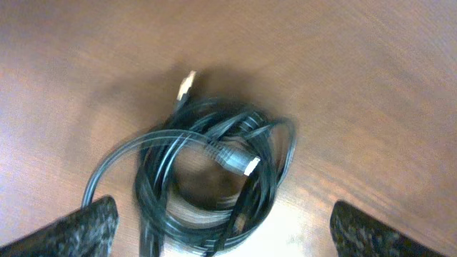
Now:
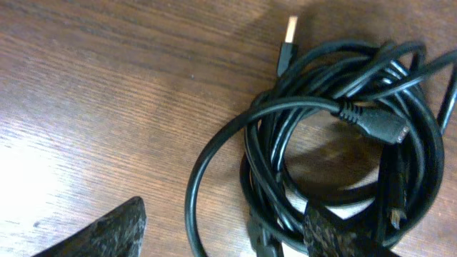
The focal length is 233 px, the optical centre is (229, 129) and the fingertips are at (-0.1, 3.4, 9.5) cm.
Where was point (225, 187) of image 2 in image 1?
[121, 192]
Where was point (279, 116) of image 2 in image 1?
[167, 143]
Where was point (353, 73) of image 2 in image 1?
[222, 121]
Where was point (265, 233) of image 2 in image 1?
[146, 229]
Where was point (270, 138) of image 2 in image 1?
[160, 158]
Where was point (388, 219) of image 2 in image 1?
[233, 225]
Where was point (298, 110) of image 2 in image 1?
[181, 140]
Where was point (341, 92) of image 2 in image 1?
[211, 132]
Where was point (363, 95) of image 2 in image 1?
[227, 137]
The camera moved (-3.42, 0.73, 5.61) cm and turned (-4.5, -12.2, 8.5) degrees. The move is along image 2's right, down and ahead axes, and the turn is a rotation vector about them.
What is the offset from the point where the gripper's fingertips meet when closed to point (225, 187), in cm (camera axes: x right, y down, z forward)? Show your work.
Match in image 1: (121, 192)
Lens distortion: small
With the camera's turn undone = (121, 192) rotated by (4.5, 12.2, -8.5) degrees = (186, 180)
Disparity in x = 186 - 225 = -39 px
Pixels from centre = 186 - 229 = -43 px
Depth = (focal length × move right - pixels from centre × move ahead) / disparity = (233 × (-3.42) - (-43) × 5.61) / (-39) = (-796.86 - (-241.23)) / (-39) = -555.63 / (-39) = 14.2 cm
Right of the camera = (x - centre x) × depth / focal length = (225 - 229) × 14.2 / 233 = -0.2 cm
Down from the camera = (y - centre y) × depth / focal length = (187 - 129) × 14.2 / 233 = 3.5 cm
From the fingertips = (right, down, depth) - fingertips = (-0.2, 3.5, 14.2) - (-0.1, 3.4, 9.5) = (-0.1, 0.1, 4.7) cm
Between the fingers? no
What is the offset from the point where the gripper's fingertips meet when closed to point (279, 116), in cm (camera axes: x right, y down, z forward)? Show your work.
Match in image 1: (167, 143)
Lens distortion: small
With the camera's turn undone = (167, 143) rotated by (4.5, 12.2, -8.5) degrees = (219, 130)
Disparity in x = 219 - 279 = -60 px
Pixels from centre = 219 - 229 = -10 px
Depth = (focal length × move right - pixels from centre × move ahead) / disparity = (233 × (-3.42) - (-10) × 5.61) / (-60) = (-796.86 - (-56.1)) / (-60) = -740.76 / (-60) = 12.3 cm
Right of the camera = (x - centre x) × depth / focal length = (279 - 229) × 12.3 / 233 = 2.6 cm
Down from the camera = (y - centre y) × depth / focal length = (116 - 129) × 12.3 / 233 = -0.7 cm
From the fingertips = (right, down, depth) - fingertips = (2.6, -0.7, 12.3) - (-0.1, 3.4, 9.5) = (2.7, -4.1, 2.8) cm
Between the fingers? no
